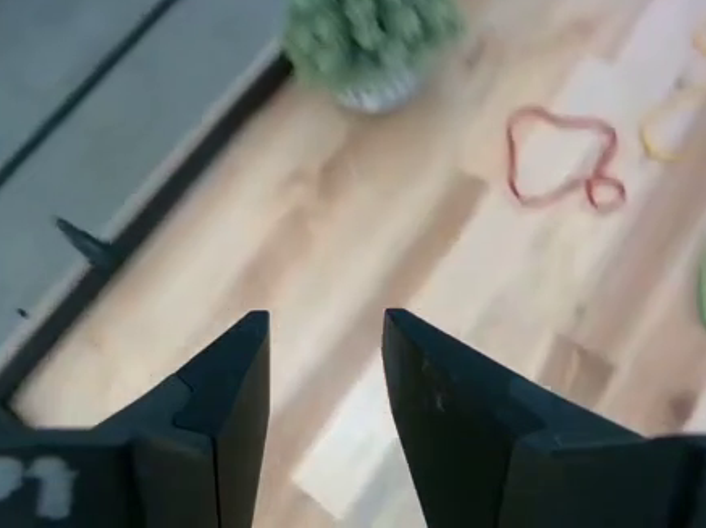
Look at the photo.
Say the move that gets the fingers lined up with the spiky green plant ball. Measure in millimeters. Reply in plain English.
54 mm to the right and 80 mm up in the gripper frame.
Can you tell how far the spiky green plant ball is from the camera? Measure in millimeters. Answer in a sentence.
It's roughly 375 mm from the lens.
